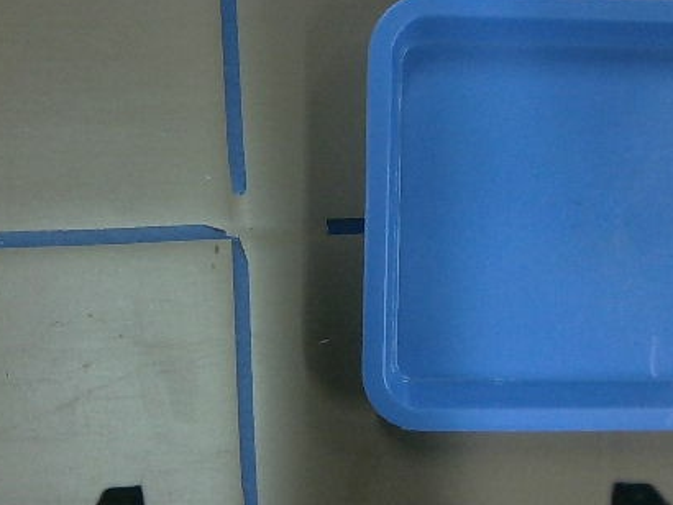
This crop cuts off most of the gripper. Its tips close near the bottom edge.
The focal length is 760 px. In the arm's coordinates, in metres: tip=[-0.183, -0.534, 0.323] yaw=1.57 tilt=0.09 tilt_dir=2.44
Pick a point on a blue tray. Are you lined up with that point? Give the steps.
Blue tray: pixel (604, 192)
Where the gripper would land: (316, 287)
Gap right in the picture ≈ 0.188 m
Gap up in the picture ≈ 0.057 m
Picture right, in the arm's axes = (cos(yaw), sin(yaw)) = (cos(1.57), sin(1.57)) = (0.001, 1.000)
Picture up, in the arm's axes = (-sin(yaw), cos(yaw)) = (-1.000, 0.001)
Move = gap right * picture right + gap up * picture up = 0.188 * (0.001, 1.000) + 0.057 * (-1.000, 0.001) = (-0.057, 0.188) m
Goal = tip + move = (-0.183, -0.534) + (-0.057, 0.188) = (-0.240, -0.346) m
Distance to move = sqrt((-0.057)^2 + 0.188^2) = 0.196 m
Lined up (within 0.02 m)? 0.196 >= 0.02, so no
